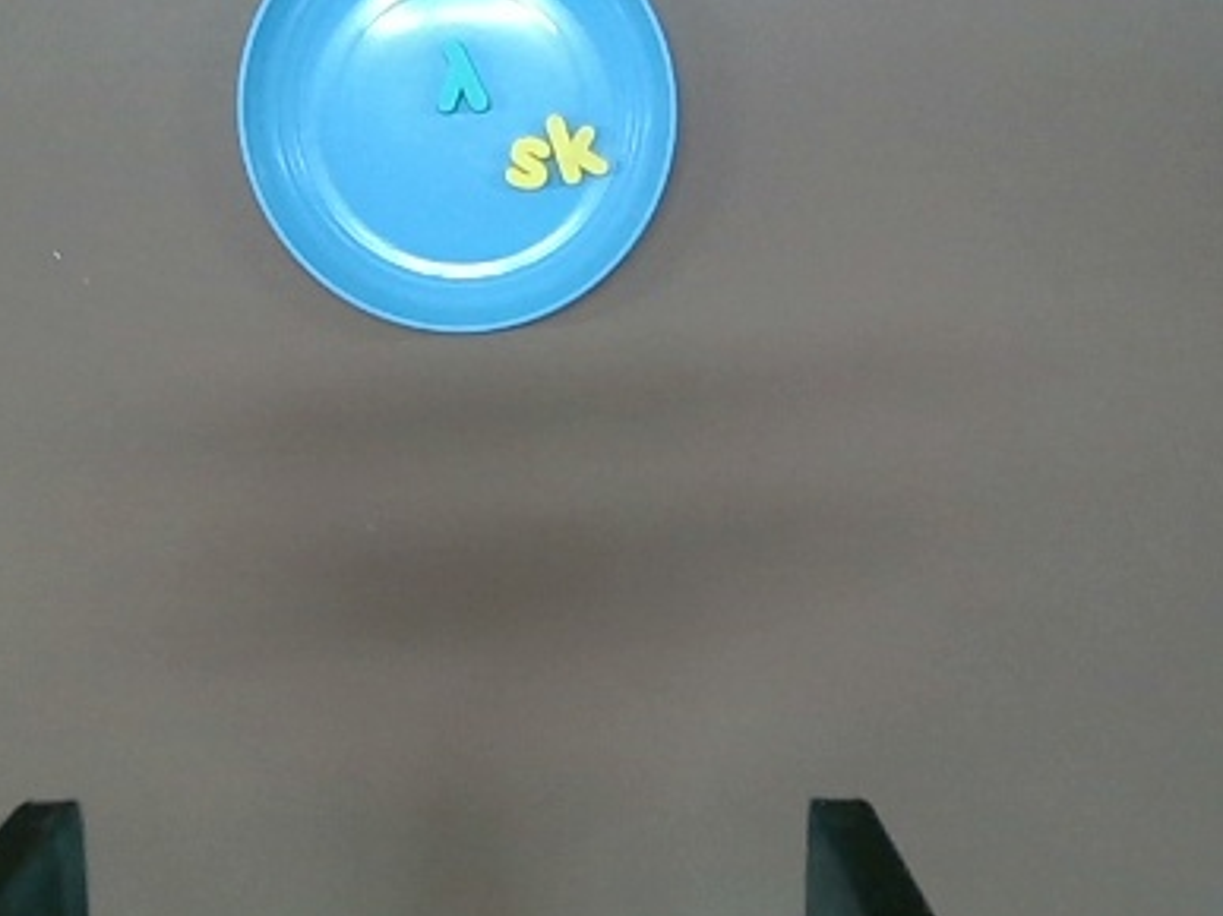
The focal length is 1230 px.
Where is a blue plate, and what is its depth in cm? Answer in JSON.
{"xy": [352, 197], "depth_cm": 57.2}
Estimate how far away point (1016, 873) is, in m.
0.652
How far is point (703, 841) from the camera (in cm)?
64.9
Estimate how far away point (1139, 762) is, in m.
0.639
